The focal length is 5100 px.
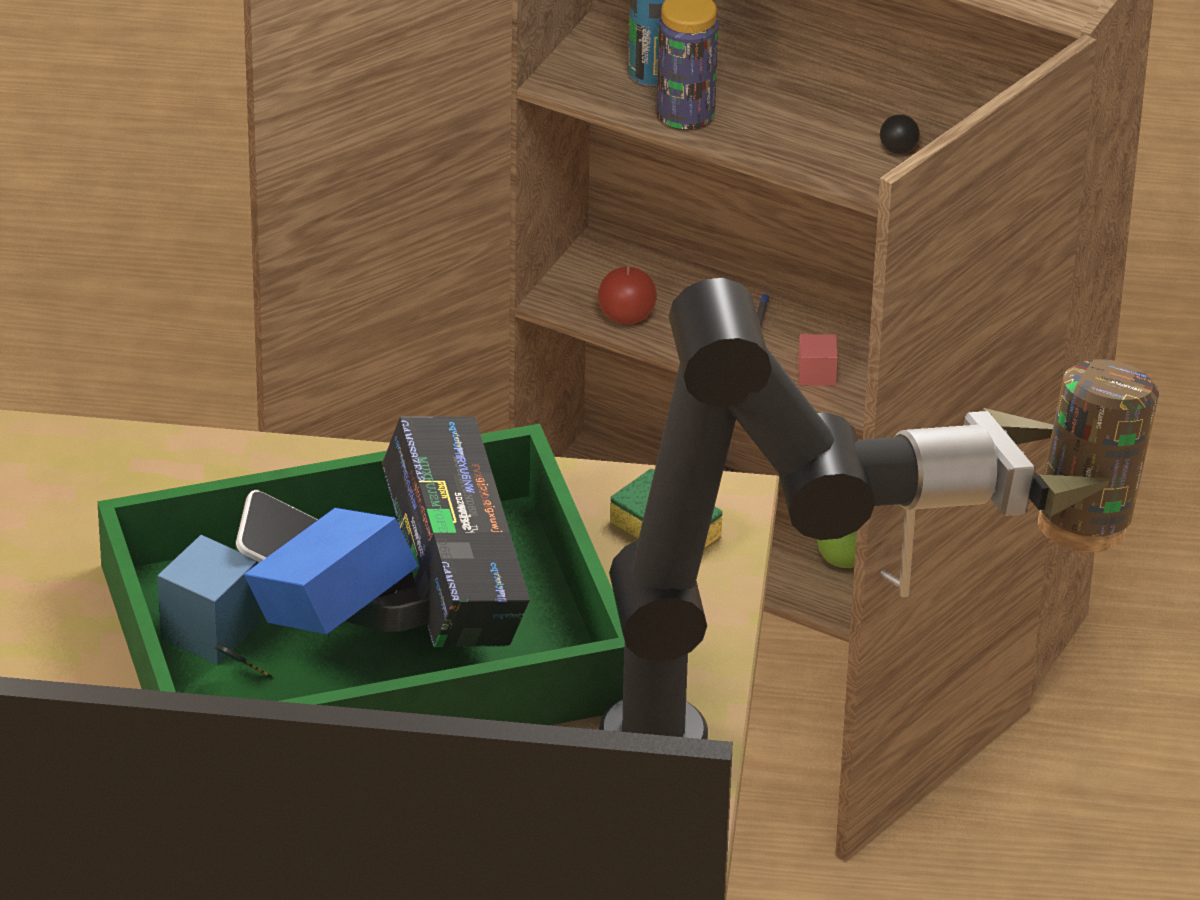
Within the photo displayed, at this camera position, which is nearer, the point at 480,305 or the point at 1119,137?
the point at 1119,137

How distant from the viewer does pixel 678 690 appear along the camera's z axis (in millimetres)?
4235

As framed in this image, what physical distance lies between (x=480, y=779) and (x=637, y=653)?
0.337m

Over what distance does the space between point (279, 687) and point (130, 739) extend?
482 millimetres

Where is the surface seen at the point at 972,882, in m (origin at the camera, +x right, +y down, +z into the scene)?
(0.401, 0.465, 5.487)

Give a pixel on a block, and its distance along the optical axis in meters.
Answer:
(207, 599), 4.339 meters

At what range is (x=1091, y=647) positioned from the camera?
577.6 centimetres

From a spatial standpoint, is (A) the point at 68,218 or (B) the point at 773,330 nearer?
(B) the point at 773,330

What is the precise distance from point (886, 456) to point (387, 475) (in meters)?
0.559

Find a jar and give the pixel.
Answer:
(1100, 448)

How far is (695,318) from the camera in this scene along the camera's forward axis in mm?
4003

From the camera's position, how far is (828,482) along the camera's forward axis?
4027 mm

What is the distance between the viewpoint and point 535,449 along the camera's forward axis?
450.2cm

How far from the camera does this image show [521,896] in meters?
3.951

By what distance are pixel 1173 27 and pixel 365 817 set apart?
3.050m

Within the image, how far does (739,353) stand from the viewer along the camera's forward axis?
3986mm

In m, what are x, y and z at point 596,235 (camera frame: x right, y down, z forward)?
(-0.004, -0.245, 5.826)

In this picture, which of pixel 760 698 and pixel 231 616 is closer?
pixel 231 616

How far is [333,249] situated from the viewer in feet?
18.046
